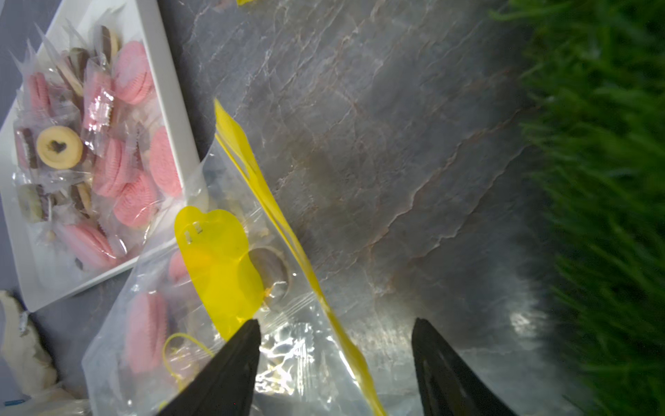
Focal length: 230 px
<question>Which is further off, pixel [137, 210] or pixel [437, 76]?</question>
<answer>pixel [137, 210]</answer>
<question>What depth does the camera see pixel [575, 295] at, in m?</question>
<answer>0.090 meters</answer>
<question>I need to know: is pixel [433, 61] over 0.07 meters from the camera? (yes/no)</question>
<answer>yes</answer>
<question>Where along the depth axis is pixel [342, 139], counting from the camera, in m?</question>
<answer>0.127 meters</answer>
<question>How far do you reckon pixel [342, 139] is from pixel [437, 76], in m?</question>
<answer>0.052 meters</answer>
<question>Find the distance between pixel [70, 71] and the camera. (Unit: m)</question>
<answer>0.189 meters</answer>
<question>How far from the camera would you say pixel [478, 69] is, in m?</question>
<answer>0.098 meters</answer>
